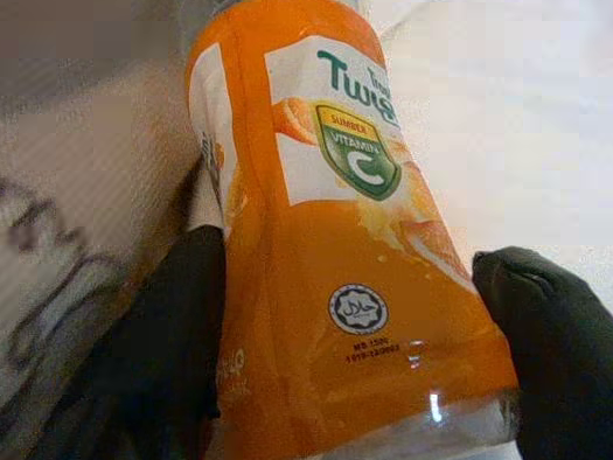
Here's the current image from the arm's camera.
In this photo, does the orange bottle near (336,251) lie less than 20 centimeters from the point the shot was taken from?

yes

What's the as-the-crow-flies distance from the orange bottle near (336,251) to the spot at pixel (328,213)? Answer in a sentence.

My estimate is 0.8 centimeters.

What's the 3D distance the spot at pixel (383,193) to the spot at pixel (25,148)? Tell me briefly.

Close to 6.4 centimeters.

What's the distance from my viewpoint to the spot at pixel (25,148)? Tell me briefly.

Somewhere near 8.3 centimeters.

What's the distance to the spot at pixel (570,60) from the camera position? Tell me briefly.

Maybe 14.9 centimeters.

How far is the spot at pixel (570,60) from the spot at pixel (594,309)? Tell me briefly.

10.9 centimeters or so.

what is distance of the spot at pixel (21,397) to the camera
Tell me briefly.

Somewhere near 7.7 centimeters.

